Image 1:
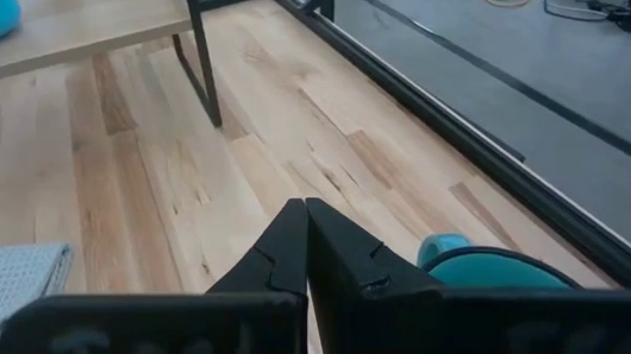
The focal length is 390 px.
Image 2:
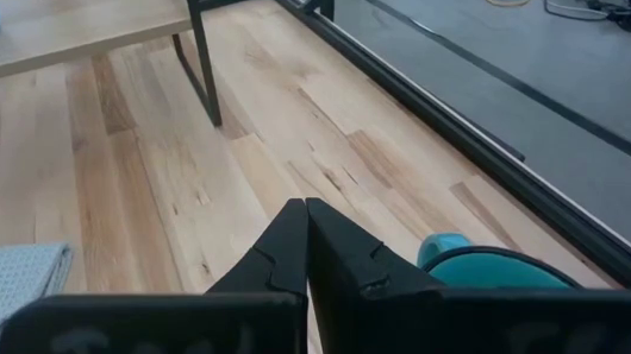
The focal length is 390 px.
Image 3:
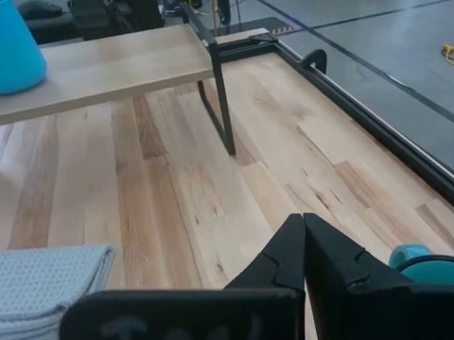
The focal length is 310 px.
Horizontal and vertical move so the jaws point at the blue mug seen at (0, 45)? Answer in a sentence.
The alignment correction needed for the blue mug seen at (0, 45) in the tool frame is 30.7 cm to the left and 6.7 cm up.
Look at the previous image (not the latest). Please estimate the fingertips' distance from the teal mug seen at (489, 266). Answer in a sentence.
The distance separating the teal mug seen at (489, 266) from the fingertips is 18.7 cm.
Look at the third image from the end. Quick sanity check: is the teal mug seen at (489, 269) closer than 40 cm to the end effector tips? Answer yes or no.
yes
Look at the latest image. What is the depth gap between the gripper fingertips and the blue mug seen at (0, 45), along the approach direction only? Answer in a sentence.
Along the tool axis, the blue mug seen at (0, 45) sits beyond the tool tip by 26.2 cm.
